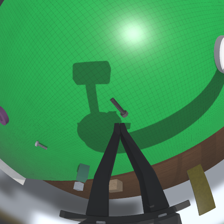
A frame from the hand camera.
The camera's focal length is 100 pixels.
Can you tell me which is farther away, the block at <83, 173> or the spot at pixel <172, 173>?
spot at pixel <172, 173>

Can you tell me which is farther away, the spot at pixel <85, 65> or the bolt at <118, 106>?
bolt at <118, 106>

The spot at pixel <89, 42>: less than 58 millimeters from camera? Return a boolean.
false

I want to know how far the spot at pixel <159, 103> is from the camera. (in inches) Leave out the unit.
7.4

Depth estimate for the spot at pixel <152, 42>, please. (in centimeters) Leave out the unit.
12.8

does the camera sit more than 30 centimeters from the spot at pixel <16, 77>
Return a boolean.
false

